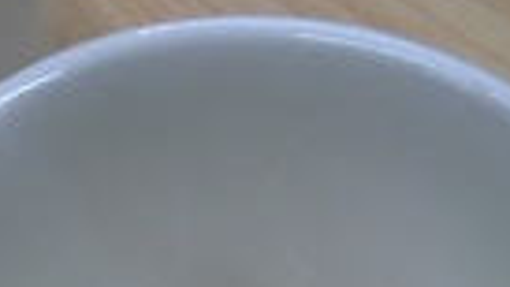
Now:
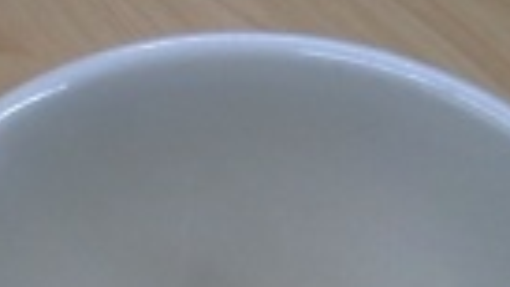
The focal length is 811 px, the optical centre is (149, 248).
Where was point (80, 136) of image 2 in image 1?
moved
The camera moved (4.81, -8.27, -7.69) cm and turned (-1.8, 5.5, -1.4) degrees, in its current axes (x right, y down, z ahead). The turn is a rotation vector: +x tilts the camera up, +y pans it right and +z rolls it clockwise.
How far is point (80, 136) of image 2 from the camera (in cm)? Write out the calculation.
Match in image 1: it moved, so can't triangulate
Estimated depth ≈ 8.8 cm
